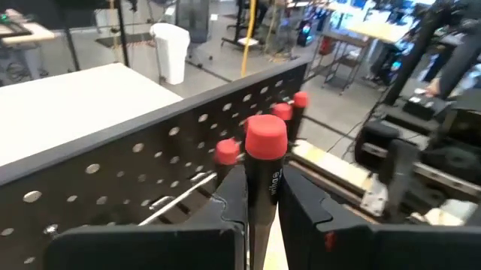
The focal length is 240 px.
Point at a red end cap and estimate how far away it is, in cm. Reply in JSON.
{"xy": [281, 109], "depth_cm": 20.3}
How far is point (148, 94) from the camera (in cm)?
123.1
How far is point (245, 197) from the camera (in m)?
0.08
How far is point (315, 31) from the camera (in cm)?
511.2
